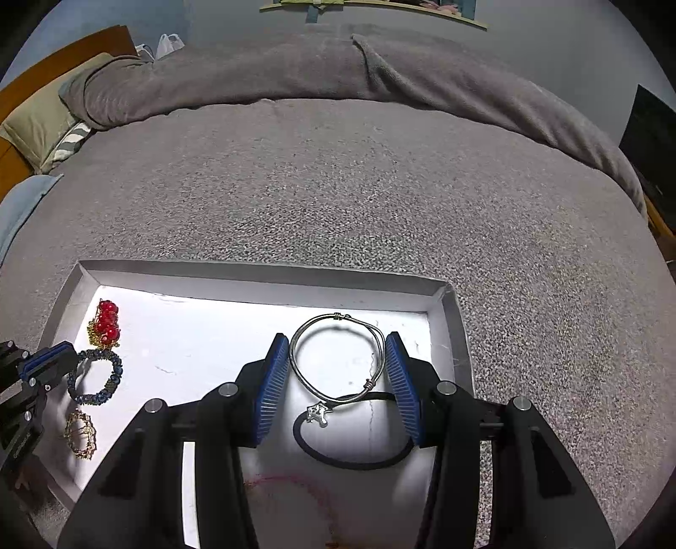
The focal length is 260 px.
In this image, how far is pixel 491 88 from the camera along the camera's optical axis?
308 millimetres

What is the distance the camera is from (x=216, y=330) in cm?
14.6

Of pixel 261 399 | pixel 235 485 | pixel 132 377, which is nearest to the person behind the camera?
pixel 235 485

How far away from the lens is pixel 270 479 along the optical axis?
9.7 centimetres

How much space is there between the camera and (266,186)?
0.230 meters

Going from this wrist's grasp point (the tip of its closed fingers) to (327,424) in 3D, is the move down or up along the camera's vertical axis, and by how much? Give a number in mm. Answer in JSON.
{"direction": "down", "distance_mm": 36}

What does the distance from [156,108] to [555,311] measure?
0.809m

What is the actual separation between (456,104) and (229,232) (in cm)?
41.9

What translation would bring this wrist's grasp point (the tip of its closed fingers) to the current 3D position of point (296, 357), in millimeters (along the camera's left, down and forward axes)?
(22, 7, 6)

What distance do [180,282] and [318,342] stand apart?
0.320ft

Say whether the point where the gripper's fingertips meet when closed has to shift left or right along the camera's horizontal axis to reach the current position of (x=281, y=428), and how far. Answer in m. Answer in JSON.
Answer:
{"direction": "left", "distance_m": 0.028}

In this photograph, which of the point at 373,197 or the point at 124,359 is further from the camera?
the point at 373,197

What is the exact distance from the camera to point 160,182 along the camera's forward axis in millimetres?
256

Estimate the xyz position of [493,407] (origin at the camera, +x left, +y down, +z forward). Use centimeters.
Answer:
(-5.2, 4.3, 6.6)

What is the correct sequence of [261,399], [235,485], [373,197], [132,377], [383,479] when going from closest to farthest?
[235,485]
[261,399]
[383,479]
[132,377]
[373,197]

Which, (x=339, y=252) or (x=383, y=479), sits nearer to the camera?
(x=383, y=479)

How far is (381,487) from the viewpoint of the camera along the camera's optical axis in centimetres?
9.4

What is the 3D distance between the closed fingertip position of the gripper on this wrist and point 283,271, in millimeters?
48

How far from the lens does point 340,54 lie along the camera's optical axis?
34.4 centimetres

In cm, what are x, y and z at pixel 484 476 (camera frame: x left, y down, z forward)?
(-8.0, 10.7, 9.0)

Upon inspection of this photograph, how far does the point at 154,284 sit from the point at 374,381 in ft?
0.521

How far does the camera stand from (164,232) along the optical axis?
0.664ft

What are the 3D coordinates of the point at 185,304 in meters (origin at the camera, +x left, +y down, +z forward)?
(0.103, 0.019, 0.157)

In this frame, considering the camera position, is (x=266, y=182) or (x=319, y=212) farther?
(x=266, y=182)

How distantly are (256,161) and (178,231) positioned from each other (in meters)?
0.117

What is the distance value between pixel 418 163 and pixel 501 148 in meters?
0.169

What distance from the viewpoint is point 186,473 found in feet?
0.310
